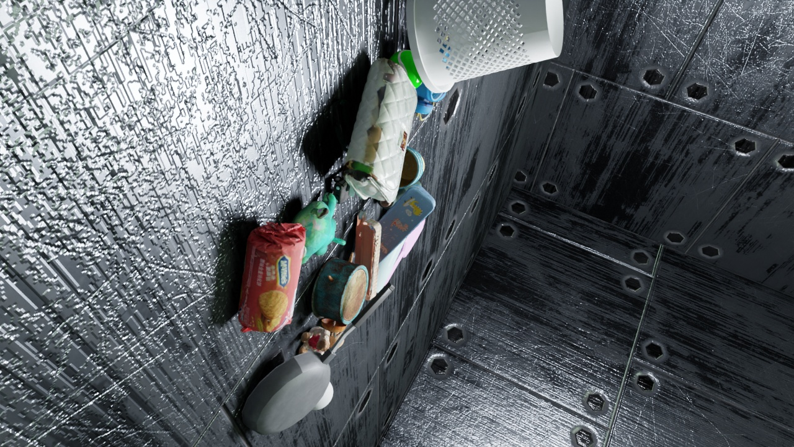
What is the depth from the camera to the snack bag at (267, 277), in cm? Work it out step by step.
Edges: (279, 222), (264, 332)
True size parallel to the image plane ≈ 14.9 cm
Apparent size = √((279 − 264)² + (332 − 222)²) = 111 px
Focal length ≈ 570 px
Depth = focal length × true size ÷ apparent size = 570 × 14.9 ÷ 111 = 76.5 cm
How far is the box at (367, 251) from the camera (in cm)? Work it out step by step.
Edges: (371, 219), (366, 300)
True size parallel to the image plane ≈ 16.1 cm
Apparent size = √((371 − 366)² + (300 − 219)²) = 81 px
Depth = focal length × true size ÷ apparent size = 570 × 16.1 ÷ 81 = 113.3 cm
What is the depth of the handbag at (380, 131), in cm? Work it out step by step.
Edges: (394, 62), (365, 199)
True size parallel to the image plane ≈ 21.6 cm
Apparent size = √((394 − 365)² + (199 − 62)²) = 140 px
Depth = focal length × true size ÷ apparent size = 570 × 21.6 ÷ 140 = 87.9 cm
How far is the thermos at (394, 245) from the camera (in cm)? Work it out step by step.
Edges: (389, 210), (383, 287)
True size parallel to the image plane ≈ 17.2 cm
Apparent size = √((389 − 383)² + (287 − 210)²) = 77 px
Depth = focal length × true size ÷ apparent size = 570 × 17.2 ÷ 77 = 127.3 cm
